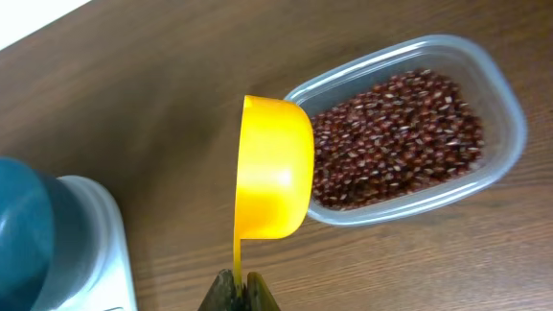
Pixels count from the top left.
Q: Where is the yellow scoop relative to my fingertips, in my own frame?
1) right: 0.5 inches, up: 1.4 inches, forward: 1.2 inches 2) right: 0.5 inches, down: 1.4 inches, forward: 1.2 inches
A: 1)
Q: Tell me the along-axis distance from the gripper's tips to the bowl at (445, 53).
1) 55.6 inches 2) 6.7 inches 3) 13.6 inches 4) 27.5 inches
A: 2)
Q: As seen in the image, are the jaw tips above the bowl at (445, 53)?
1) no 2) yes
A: 1)
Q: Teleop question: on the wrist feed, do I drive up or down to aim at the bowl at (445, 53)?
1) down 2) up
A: 2)
